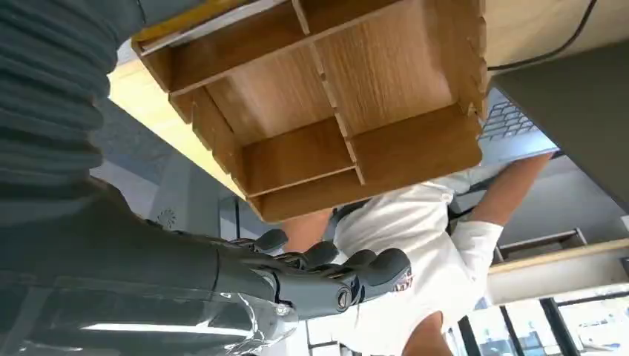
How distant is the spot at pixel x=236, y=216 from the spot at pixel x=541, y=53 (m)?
2.456 meters or so.
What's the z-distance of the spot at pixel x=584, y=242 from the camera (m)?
2.178 meters, roughly.
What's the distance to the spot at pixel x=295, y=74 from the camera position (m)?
The spot at pixel x=295, y=74 sits about 0.257 meters away.
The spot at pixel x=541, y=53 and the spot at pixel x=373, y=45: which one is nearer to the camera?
the spot at pixel x=373, y=45
